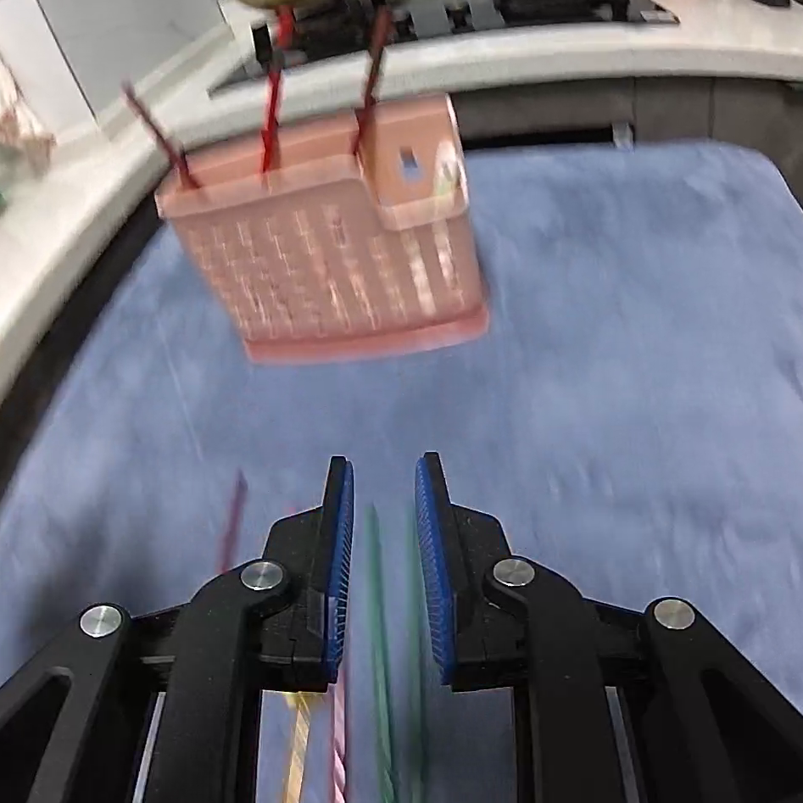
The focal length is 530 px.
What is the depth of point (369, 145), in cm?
31.2
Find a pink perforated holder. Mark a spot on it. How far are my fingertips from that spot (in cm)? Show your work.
Where the fingertips would meet: pixel (385, 489), depth ≈ 12.9 cm
Pink perforated holder: pixel (337, 254), depth ≈ 31.0 cm
Forward = object depth - fingertip depth = 31.0 - 12.9 = 18.1 cm
Right of the fingertips ≈ -2.7 cm
Down from the fingertips ≈ -9.0 cm
Straight-line distance = sqrt(forward^2 + right^2 + down^2) = sqrt(18.1^2 + (-2.7)^2 + (-9.0)^2) = 20.4 cm
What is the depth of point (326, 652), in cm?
6.6
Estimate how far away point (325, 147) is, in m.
0.32
